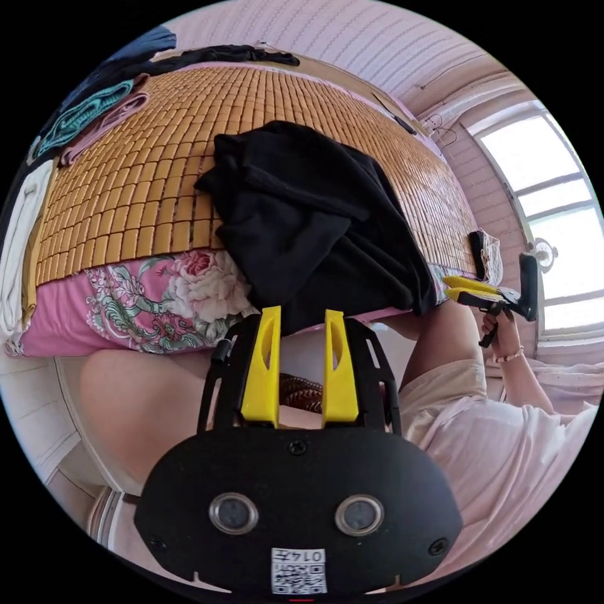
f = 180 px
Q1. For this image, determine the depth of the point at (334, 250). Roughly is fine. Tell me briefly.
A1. Roughly 24 cm.

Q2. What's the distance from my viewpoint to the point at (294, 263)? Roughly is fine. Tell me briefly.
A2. Approximately 22 cm.

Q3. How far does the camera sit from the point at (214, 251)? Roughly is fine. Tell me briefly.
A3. The camera is 20 cm from the point at (214, 251).

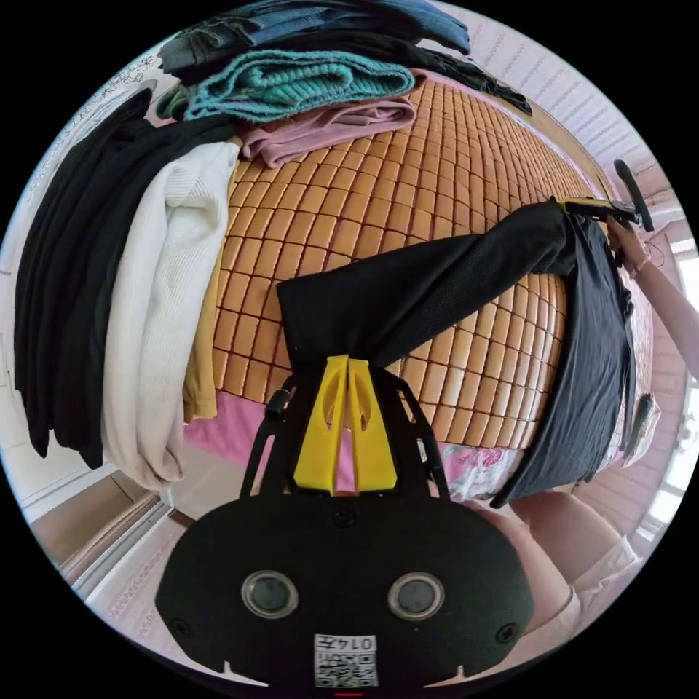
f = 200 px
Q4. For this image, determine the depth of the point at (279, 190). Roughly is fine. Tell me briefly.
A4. Roughly 19 cm.

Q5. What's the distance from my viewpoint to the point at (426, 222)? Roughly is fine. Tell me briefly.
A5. Approximately 20 cm.

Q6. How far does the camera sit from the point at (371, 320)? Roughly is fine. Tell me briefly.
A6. The camera is 19 cm from the point at (371, 320).

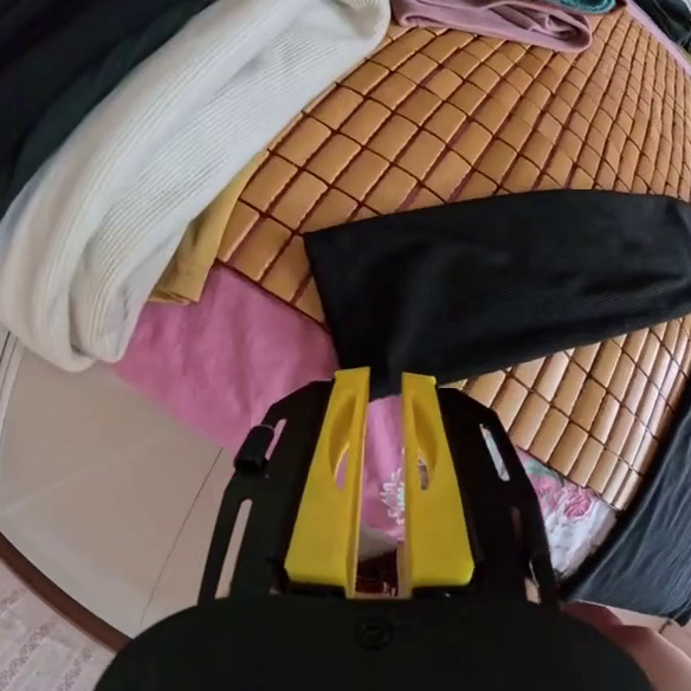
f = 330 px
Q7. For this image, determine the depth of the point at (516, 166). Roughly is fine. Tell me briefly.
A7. Roughly 23 cm.

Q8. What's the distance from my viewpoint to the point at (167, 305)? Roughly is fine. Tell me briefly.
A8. Approximately 21 cm.

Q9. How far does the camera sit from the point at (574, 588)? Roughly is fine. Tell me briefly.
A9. The camera is 22 cm from the point at (574, 588).

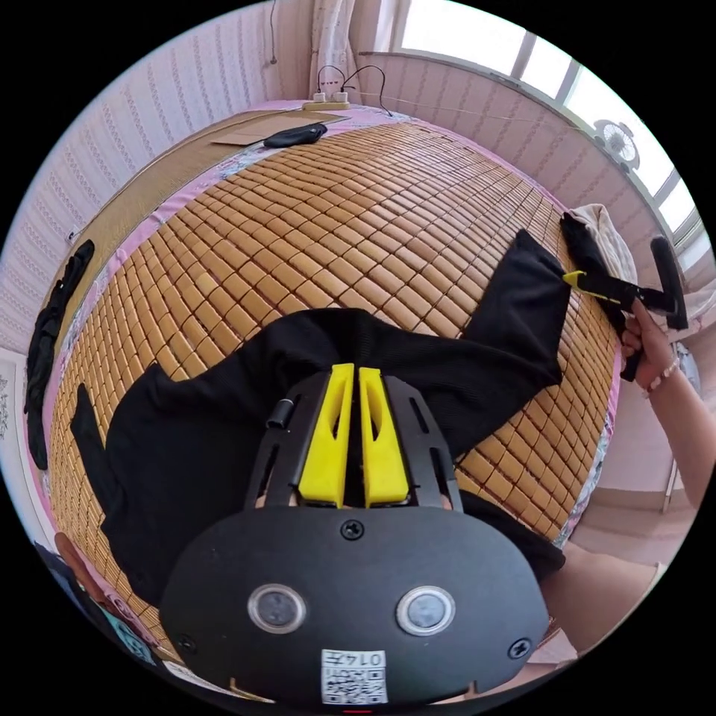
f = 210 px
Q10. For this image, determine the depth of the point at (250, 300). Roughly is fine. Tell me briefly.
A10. Roughly 21 cm.

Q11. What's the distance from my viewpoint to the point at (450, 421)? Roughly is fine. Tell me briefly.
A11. Approximately 18 cm.

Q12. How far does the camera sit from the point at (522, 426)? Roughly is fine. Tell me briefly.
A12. The camera is 20 cm from the point at (522, 426).

